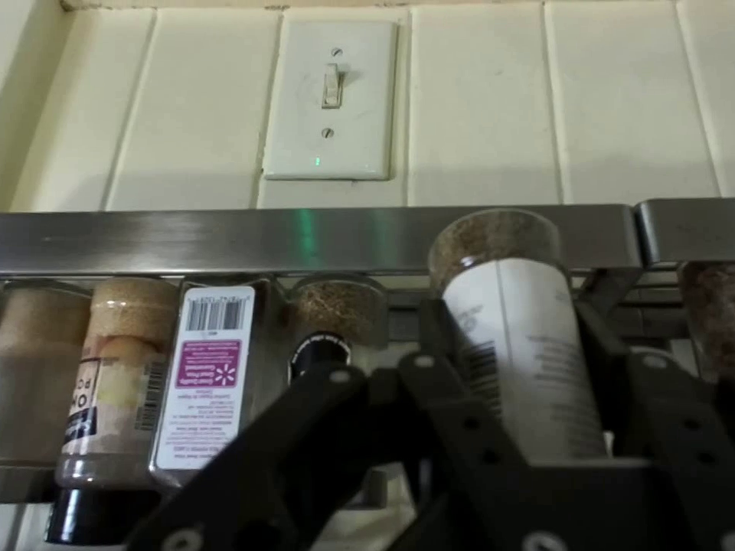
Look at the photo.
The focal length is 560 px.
farther from lens, pixel (18, 291) or pixel (549, 265): pixel (18, 291)
pixel (580, 101) depth estimate (inches): 12.5
spatial distance pixel (18, 291) to pixel (722, 446) (inches): 10.3
pixel (549, 265) to pixel (415, 55) dist (inches): 9.1
